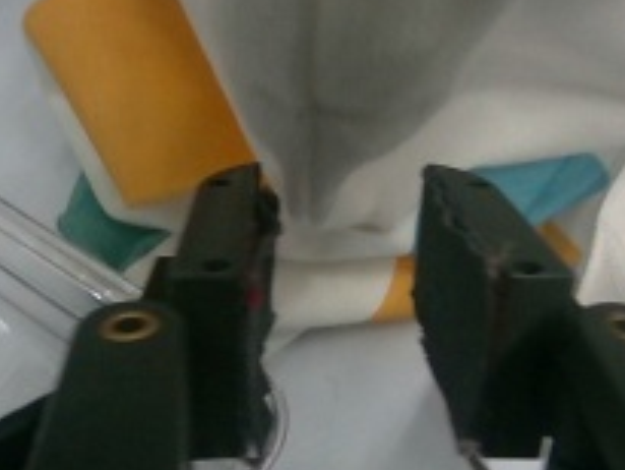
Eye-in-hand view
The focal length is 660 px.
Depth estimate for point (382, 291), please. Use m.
0.178
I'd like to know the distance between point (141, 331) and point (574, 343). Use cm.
4.8
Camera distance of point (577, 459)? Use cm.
7.4
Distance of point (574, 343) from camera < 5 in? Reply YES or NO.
YES
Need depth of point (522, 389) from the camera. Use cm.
8.2
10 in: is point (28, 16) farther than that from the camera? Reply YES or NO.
NO
